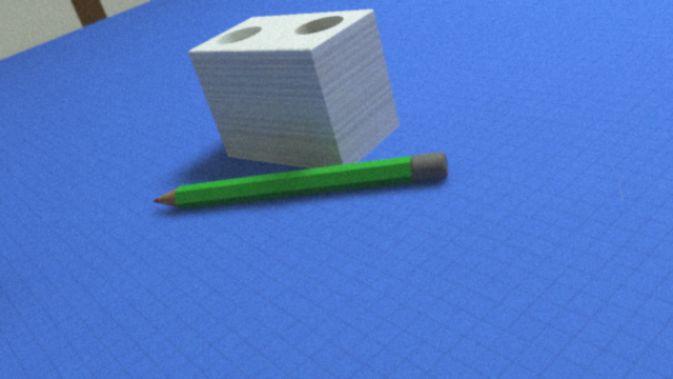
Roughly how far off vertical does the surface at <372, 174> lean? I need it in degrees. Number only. 29
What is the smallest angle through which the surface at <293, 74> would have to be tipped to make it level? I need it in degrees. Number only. 90
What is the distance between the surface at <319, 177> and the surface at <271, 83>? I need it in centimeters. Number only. 4.9
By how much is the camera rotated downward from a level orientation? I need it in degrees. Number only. 29
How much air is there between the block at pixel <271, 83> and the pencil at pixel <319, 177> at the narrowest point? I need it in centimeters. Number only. 0.8
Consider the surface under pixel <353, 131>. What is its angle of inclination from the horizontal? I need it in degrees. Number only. 90
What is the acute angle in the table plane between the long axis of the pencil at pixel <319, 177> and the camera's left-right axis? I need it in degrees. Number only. 12
